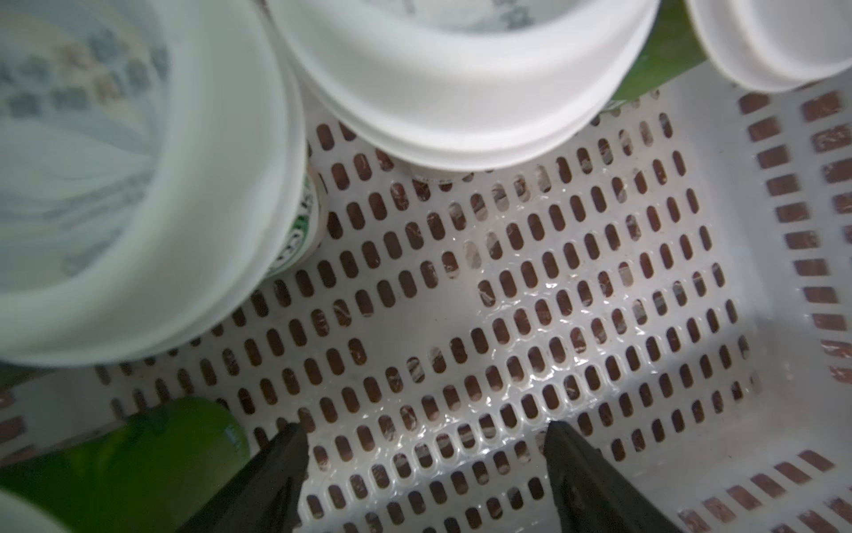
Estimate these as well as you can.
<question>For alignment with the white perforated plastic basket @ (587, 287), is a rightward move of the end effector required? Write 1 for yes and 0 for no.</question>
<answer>1</answer>
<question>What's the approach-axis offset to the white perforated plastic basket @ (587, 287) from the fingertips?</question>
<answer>4.6 centimeters</answer>
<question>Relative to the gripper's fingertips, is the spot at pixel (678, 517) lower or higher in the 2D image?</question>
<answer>lower</answer>
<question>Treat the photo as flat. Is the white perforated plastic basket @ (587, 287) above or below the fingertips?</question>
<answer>above</answer>
